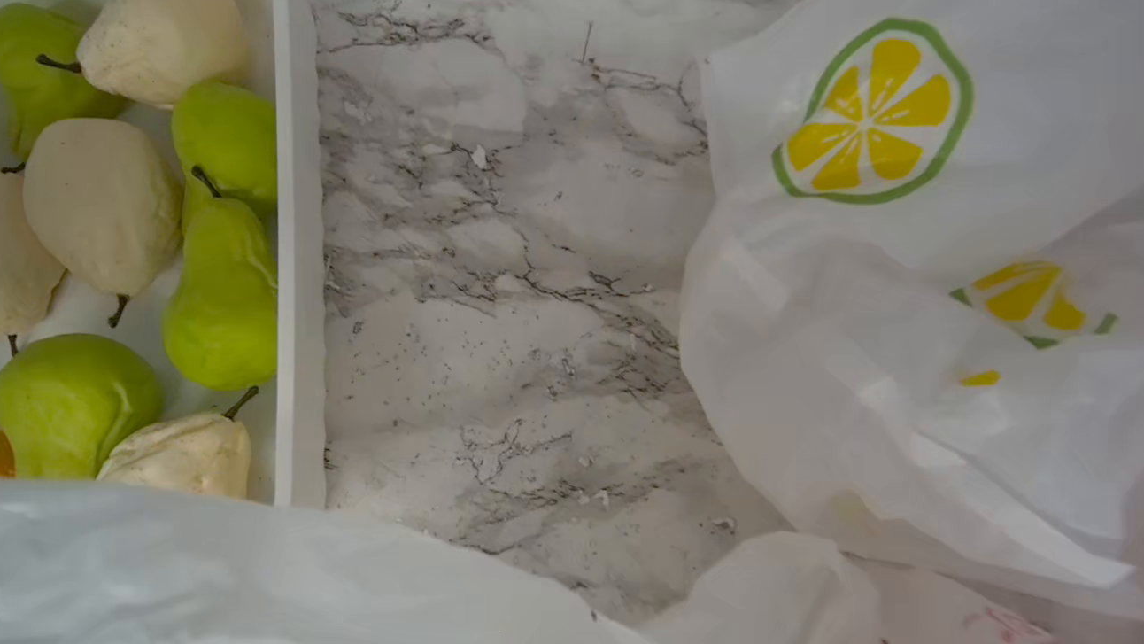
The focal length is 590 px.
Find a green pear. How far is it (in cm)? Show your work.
Pixel: (79, 391)
Opposite edges: (19, 352), (111, 450)
Span in pixels = sqrt((111 - 19)^2 + (450 - 352)^2) = 134 px
Physical span: about 6.3 cm
Distance from the camera = focal length * physical span / span in pixels = 590 * 6.3 / 134 = 27.7 cm
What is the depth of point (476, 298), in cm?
33.3
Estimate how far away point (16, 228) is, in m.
0.318
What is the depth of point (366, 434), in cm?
33.0
